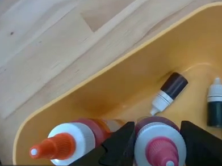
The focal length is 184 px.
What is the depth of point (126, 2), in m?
0.228
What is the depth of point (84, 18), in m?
0.234
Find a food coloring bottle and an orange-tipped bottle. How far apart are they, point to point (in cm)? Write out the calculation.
Food coloring bottle: at (159, 149), depth ≈ 8.3 cm
Orange-tipped bottle: at (63, 144), depth ≈ 9.9 cm
Gap across the image ≈ 5.0 cm
Depth gap = 9.9 - 8.3 = 1.6 cm
Straight-line distance = √(gap across the image² + depth gap²) = √(5.0² + 1.6²) = 5.2 cm
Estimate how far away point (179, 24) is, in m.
0.130
